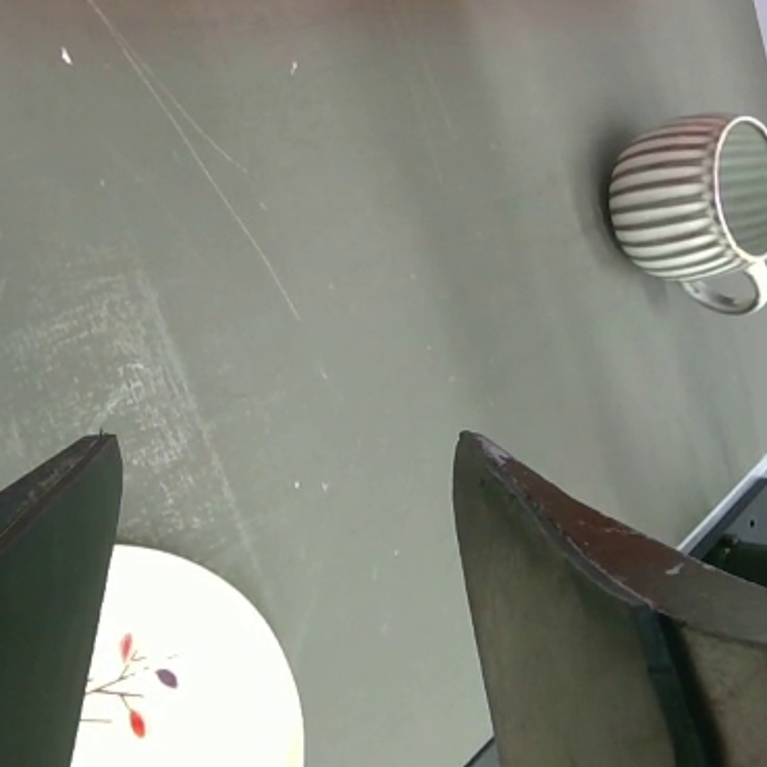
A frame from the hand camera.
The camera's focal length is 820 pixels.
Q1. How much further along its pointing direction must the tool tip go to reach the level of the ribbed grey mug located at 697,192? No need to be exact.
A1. It's 0.29 m.

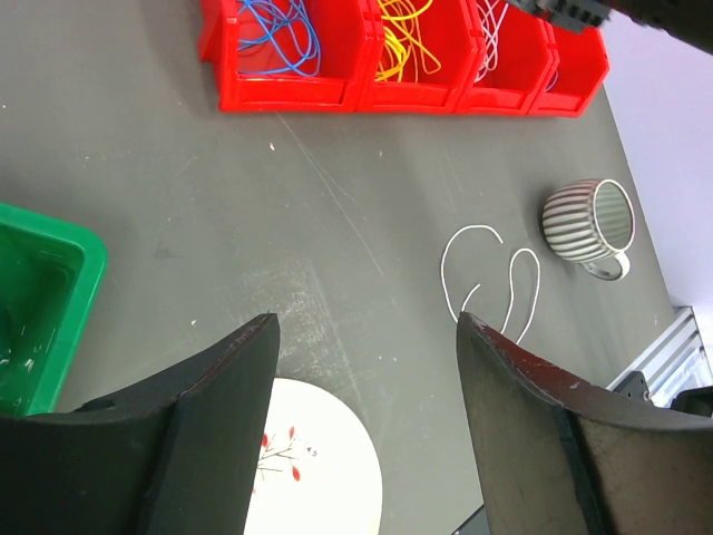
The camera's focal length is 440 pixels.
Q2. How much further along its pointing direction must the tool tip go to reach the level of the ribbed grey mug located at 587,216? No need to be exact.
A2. It's 0.28 m.

